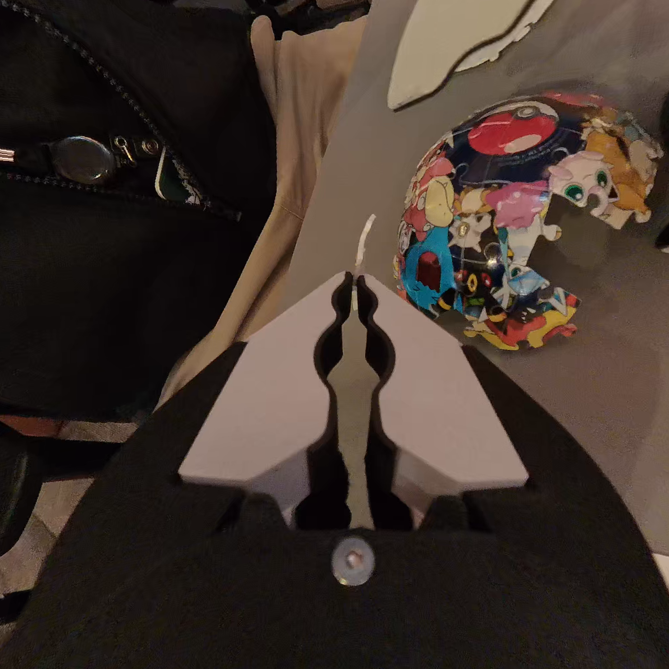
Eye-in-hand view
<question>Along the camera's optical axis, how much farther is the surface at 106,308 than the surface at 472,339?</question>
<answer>~68mm</answer>
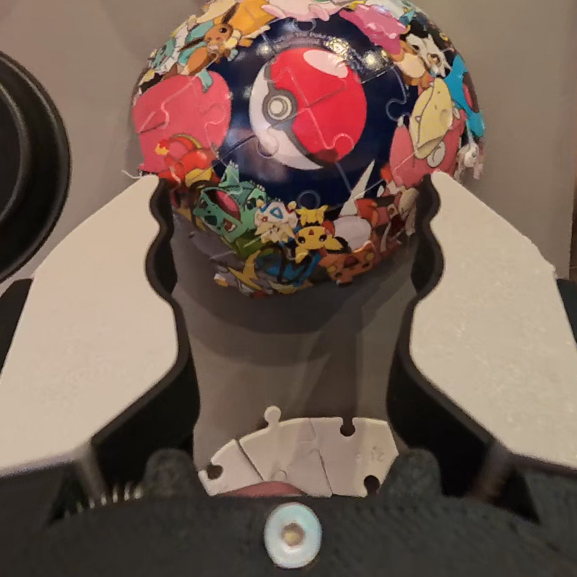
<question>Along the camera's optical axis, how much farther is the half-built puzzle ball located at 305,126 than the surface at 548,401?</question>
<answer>~51mm</answer>
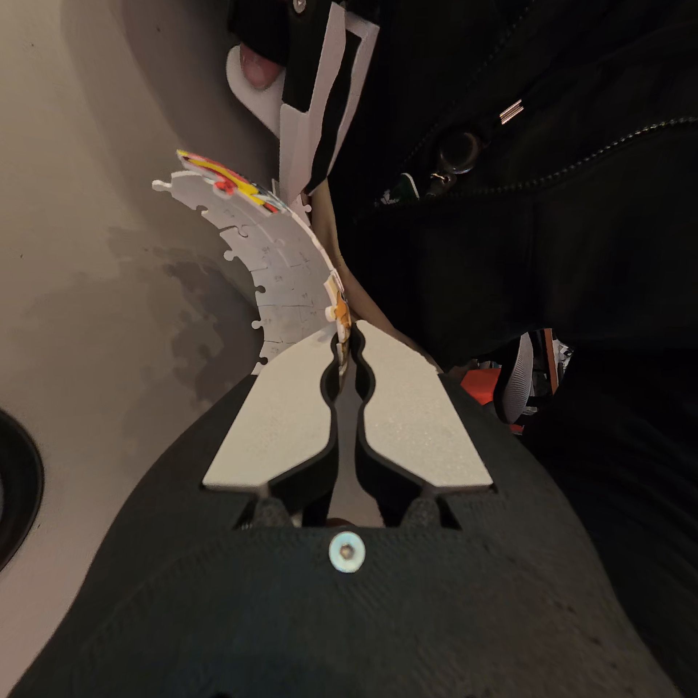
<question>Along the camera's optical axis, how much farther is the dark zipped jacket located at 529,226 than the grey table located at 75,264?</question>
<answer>~74mm</answer>
